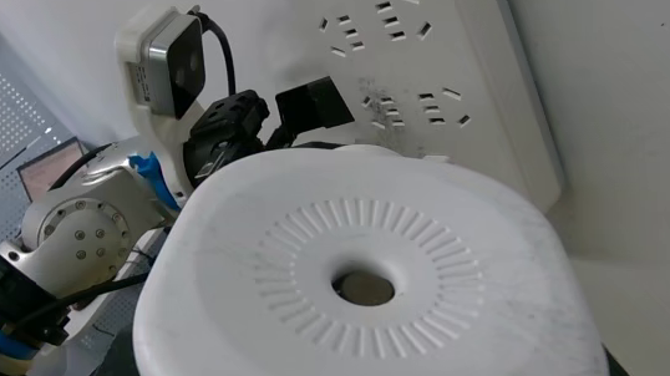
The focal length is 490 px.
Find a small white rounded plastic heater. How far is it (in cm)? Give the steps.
Position in the image: (371, 360)
Opposite edges: (136, 353), (602, 353)
Apparent span = 602 - 136 = 466 px
Physical span ≈ 5.8 cm
Distance from the camera = focal length × physical span / apparent span = 490 × 5.8 / 466 = 6.1 cm
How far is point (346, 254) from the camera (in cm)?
7.1
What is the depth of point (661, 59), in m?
0.155
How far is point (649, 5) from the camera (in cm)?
14.6
